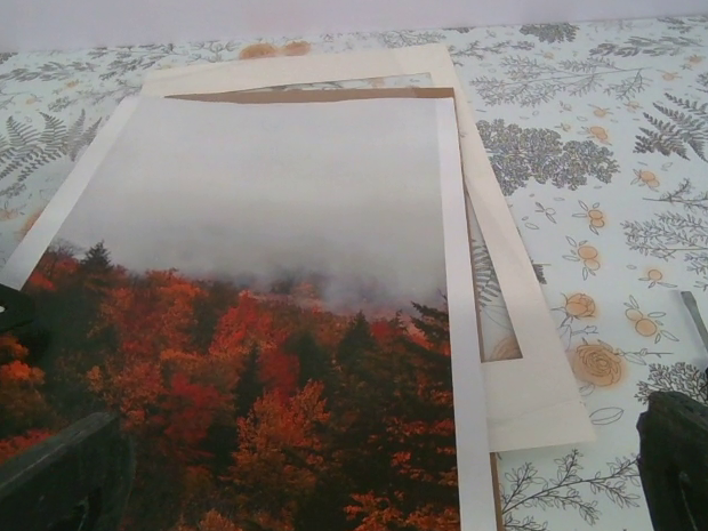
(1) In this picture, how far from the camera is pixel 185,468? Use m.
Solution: 0.251 m or so.
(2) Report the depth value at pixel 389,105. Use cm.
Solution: Close to 42.5 cm.
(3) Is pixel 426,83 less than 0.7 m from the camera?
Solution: Yes.
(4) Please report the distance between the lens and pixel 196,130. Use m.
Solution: 0.433 m or so.
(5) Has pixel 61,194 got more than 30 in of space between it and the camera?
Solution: No.
